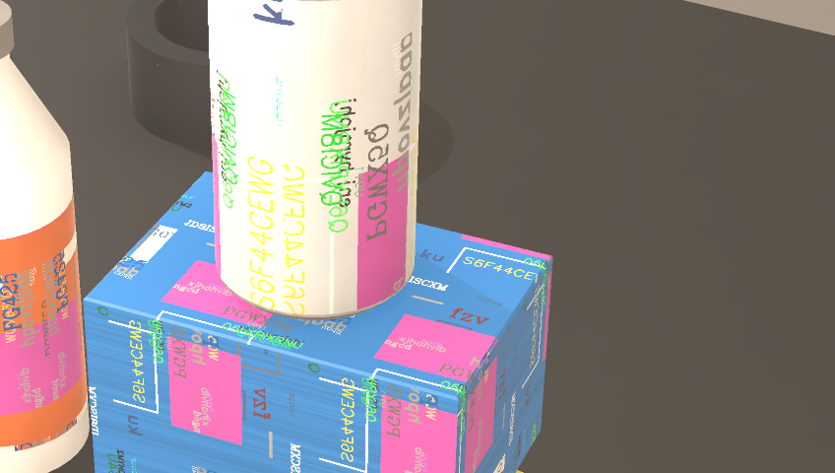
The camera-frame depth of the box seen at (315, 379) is 27.5 inches.
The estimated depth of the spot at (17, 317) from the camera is 33.1 inches.
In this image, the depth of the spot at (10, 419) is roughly 34.1 inches.
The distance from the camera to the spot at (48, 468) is 34.9 inches.
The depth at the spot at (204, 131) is 43.0 inches.
